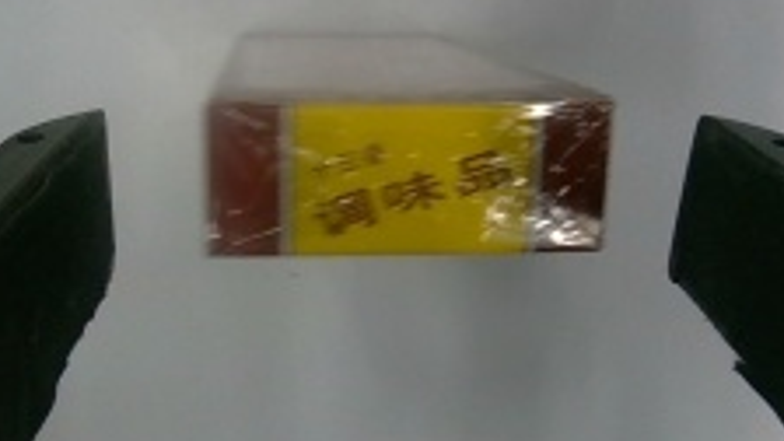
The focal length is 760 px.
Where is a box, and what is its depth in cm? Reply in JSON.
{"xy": [393, 148], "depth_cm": 10.8}
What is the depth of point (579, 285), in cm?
24.7
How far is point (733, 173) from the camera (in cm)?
8.9
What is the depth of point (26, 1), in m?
0.219
